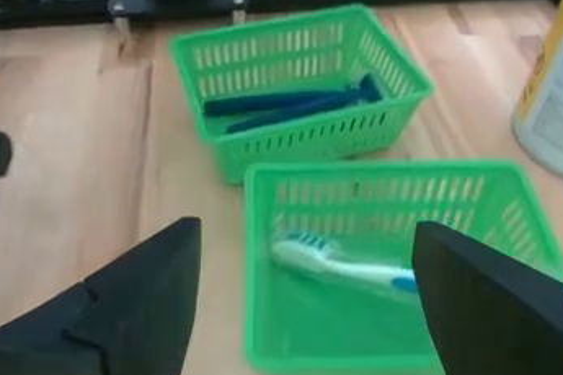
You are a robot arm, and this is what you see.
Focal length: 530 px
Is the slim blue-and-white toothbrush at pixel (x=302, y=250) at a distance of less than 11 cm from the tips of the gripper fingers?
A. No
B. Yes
A. No
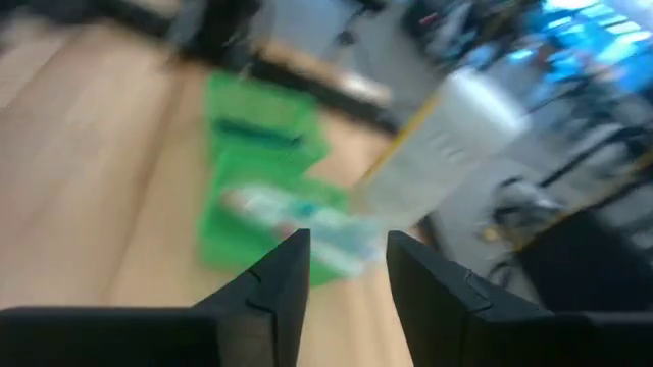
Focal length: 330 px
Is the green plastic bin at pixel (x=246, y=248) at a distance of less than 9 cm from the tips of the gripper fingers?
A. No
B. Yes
A. No
